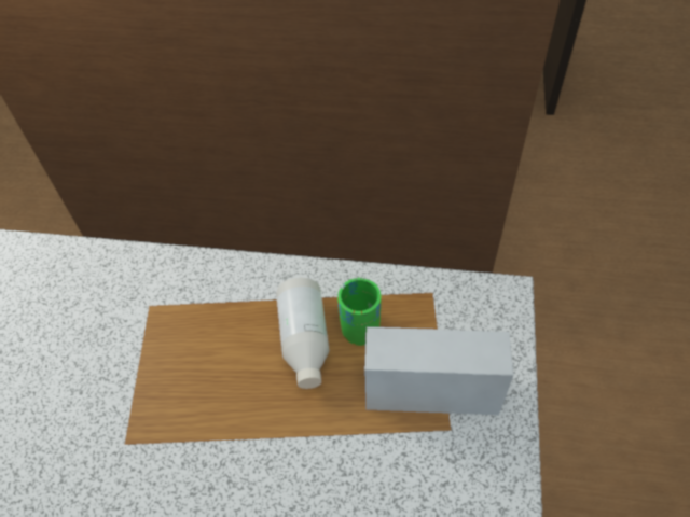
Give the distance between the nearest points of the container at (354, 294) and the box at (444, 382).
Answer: ~4 cm
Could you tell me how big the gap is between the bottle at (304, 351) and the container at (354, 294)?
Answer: ~2 cm
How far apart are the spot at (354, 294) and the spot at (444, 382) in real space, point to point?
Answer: ~18 cm
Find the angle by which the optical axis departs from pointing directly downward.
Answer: ~37°
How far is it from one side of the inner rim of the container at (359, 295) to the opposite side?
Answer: ~5 cm
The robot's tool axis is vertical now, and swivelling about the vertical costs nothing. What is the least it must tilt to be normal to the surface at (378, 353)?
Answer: ~0°
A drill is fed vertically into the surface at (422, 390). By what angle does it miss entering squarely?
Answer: ~90°
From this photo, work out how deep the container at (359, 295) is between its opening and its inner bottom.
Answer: ~8 cm
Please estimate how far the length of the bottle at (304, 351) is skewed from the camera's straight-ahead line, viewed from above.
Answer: ~5°
